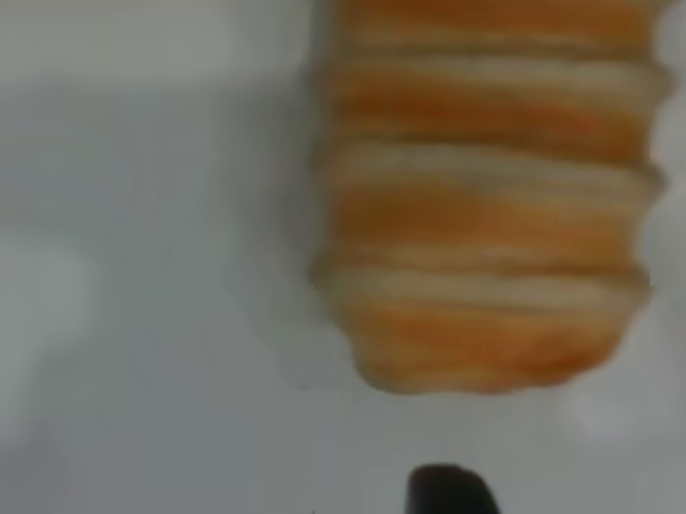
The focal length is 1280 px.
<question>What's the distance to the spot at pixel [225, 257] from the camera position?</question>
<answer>From the look of it, the spot at pixel [225, 257] is 10.3 in from the camera.</answer>
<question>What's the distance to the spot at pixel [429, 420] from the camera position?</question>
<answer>From the look of it, the spot at pixel [429, 420] is 10.5 in from the camera.</answer>
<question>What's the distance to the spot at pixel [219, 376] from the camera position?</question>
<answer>From the look of it, the spot at pixel [219, 376] is 10.3 in from the camera.</answer>
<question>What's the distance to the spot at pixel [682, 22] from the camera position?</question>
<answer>From the look of it, the spot at pixel [682, 22] is 10.7 in from the camera.</answer>
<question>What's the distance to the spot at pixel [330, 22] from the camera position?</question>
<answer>From the look of it, the spot at pixel [330, 22] is 9.8 in from the camera.</answer>
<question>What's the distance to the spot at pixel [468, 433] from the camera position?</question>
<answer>From the look of it, the spot at pixel [468, 433] is 10.5 in from the camera.</answer>
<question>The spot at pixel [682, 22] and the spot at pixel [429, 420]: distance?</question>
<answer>Measured in 3D, the distance from the spot at pixel [682, 22] to the spot at pixel [429, 420] is 3.9 in.</answer>
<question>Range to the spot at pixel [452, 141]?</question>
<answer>Seen from the camera, the spot at pixel [452, 141] lies at a depth of 9.0 in.</answer>
